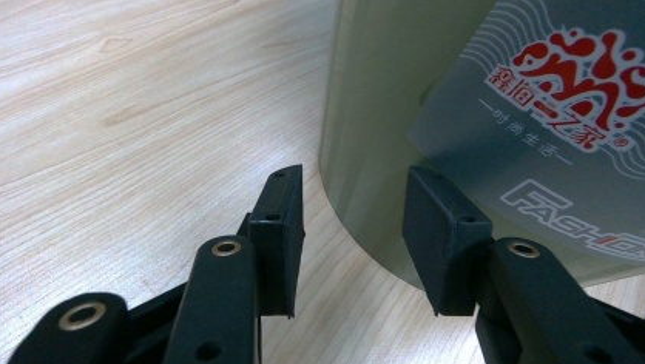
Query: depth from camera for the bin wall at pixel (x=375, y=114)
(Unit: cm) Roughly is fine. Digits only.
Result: 10
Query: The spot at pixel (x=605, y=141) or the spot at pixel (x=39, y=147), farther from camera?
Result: spot at pixel (x=39, y=147)
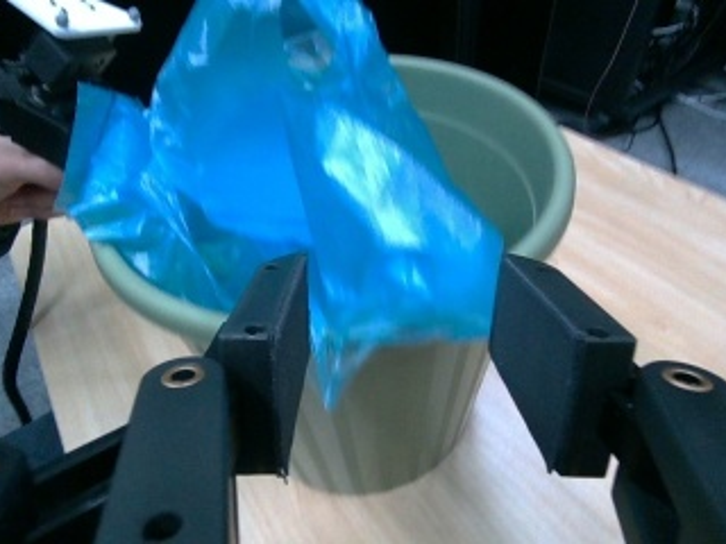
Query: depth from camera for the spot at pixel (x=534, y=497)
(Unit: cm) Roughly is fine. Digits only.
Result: 30
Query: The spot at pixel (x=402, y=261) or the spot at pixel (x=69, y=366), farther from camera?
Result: spot at pixel (x=69, y=366)
